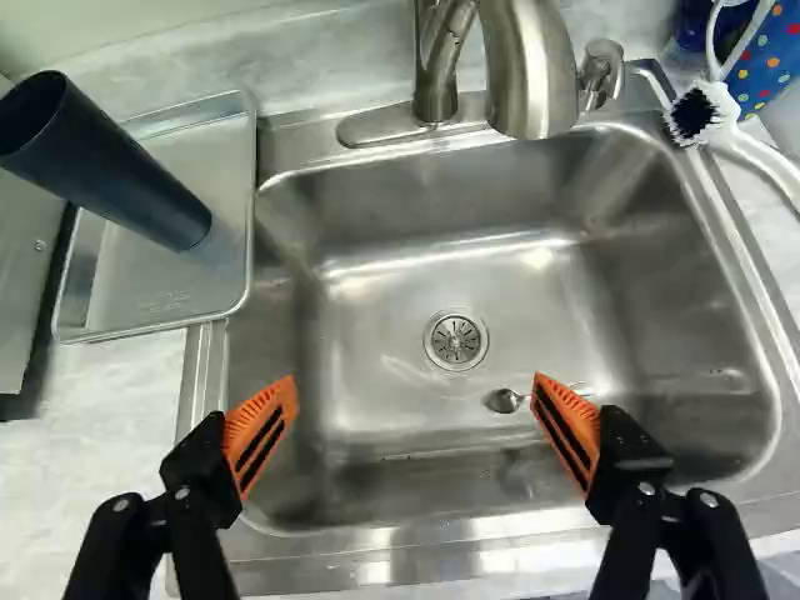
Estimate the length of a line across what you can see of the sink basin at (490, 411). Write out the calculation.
Physical span ~ 46.3 cm
Edge pixels: (449, 138), (515, 572)
Span in pixels = sqrt((515 - 449)**2 + (572 - 138)**2) = 439 px
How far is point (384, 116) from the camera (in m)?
0.391
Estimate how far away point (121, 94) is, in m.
0.383
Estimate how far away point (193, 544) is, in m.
0.088
